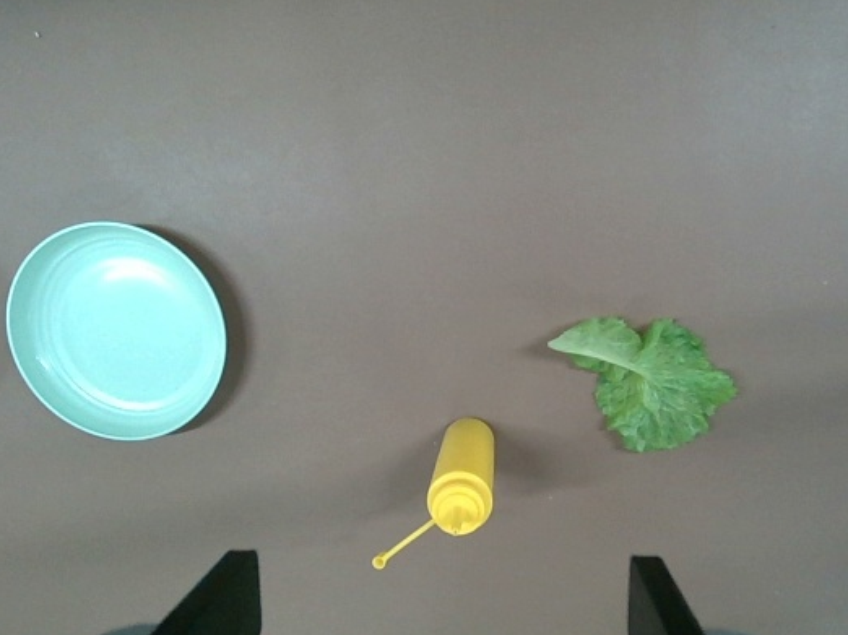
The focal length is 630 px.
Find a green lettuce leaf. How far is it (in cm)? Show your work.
Location: (658, 387)
Endpoints: (609, 319), (694, 437)
Apparent size = √((694 - 609)² + (437 - 319)²) = 145 px
True size ≈ 13.5 cm
Depth = focal length × true size / apparent size = 630 × 13.5 / 145 = 58.7 cm
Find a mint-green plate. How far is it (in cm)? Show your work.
Location: (117, 336)
Endpoints: (8, 331), (224, 331)
Apparent size = 224 - 8 = 216 px
True size ≈ 19.6 cm
Depth = focal length × true size / apparent size = 630 × 19.6 / 216 = 57.2 cm
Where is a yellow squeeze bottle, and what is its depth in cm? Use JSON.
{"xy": [460, 501], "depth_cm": 43.9}
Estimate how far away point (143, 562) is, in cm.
62.7
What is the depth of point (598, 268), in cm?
55.6
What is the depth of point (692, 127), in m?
0.530
